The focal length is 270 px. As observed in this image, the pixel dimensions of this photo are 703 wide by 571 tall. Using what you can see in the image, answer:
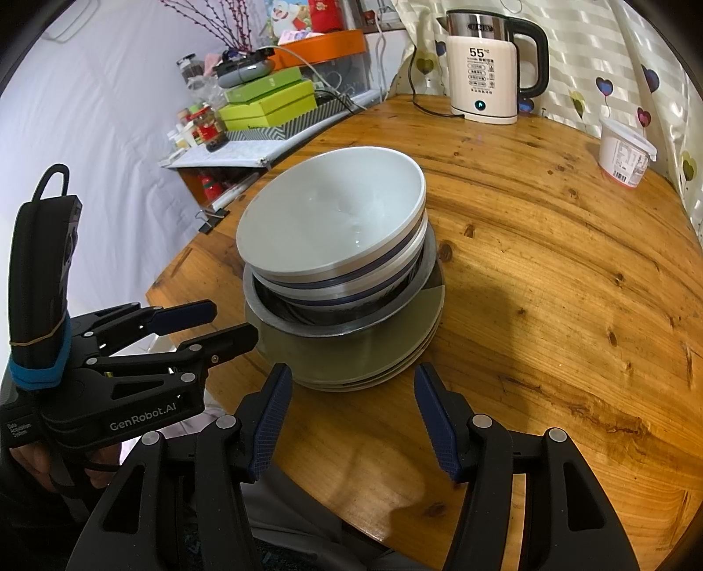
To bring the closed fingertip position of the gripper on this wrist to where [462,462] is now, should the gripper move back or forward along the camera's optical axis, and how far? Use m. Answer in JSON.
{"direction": "back", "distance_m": 0.068}

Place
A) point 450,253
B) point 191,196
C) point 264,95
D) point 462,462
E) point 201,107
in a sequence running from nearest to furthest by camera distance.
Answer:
point 462,462 < point 450,253 < point 264,95 < point 201,107 < point 191,196

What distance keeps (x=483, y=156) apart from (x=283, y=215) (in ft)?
1.02

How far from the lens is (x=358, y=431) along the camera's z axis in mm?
163

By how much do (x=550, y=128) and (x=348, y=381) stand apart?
0.61m

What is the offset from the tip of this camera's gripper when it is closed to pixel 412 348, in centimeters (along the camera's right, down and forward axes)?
(3.6, -0.7, 2.9)

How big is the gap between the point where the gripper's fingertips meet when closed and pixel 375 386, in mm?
57

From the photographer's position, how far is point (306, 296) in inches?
5.12

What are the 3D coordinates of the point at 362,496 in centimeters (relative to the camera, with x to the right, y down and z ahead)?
(0.7, 12.4, 13.7)

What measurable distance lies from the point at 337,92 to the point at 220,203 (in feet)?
1.96

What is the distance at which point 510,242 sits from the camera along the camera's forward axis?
0.22 meters

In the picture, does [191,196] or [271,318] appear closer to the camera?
[271,318]

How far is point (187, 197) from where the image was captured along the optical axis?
3.157ft

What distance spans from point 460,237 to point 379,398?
6.41 inches

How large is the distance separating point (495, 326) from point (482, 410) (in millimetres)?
64

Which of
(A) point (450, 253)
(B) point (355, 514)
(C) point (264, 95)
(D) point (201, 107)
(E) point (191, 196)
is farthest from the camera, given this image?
(E) point (191, 196)

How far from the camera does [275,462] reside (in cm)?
16.0

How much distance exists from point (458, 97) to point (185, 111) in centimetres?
97.6

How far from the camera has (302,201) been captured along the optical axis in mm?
180

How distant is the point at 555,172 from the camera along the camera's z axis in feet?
0.89

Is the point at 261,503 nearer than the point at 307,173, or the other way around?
the point at 307,173

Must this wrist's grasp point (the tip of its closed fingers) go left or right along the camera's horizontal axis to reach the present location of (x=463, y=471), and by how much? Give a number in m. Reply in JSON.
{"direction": "right", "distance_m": 0.031}

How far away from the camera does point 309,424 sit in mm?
172

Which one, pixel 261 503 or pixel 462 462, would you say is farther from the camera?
pixel 261 503

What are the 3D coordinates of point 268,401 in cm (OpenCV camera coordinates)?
(-2.9, 3.6, 8.6)

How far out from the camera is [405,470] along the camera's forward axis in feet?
0.46

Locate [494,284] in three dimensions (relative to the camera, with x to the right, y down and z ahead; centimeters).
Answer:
(11.9, -1.1, 20.1)
